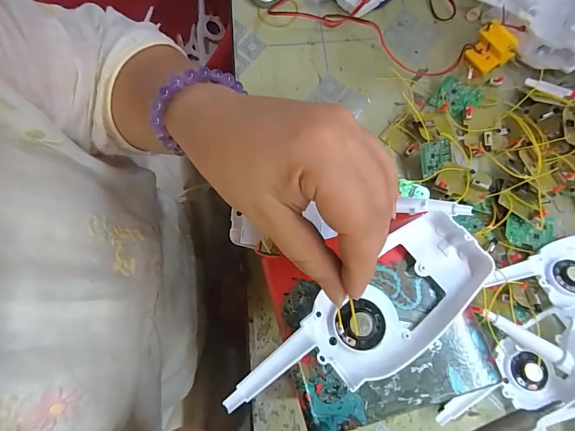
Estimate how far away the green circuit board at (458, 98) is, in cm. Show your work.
Endpoints: (437, 86), (478, 106)
Real span ≈ 4.6 cm
Span in the image = √((478 - 437)² + (106 - 86)²) = 46 px
Focal length ≈ 340 px
Distance = focal length · real span / span in the image = 340 · 4.6 / 46 = 34.0 cm
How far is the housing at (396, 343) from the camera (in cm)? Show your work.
Endpoints: (229, 413), (459, 225)
Real span ≈ 17.3 cm
Span in the image = √((459 - 229)² + (413 - 225)²) = 297 px
Distance = focal length · real span / span in the image = 340 · 17.3 / 297 = 19.8 cm
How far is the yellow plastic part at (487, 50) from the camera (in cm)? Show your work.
Endpoints: (472, 66), (510, 31)
Real span ≈ 5.3 cm
Span in the image = √((510 - 472)² + (66 - 31)²) = 52 px
Distance = focal length · real span / span in the image = 340 · 5.3 / 52 = 34.7 cm
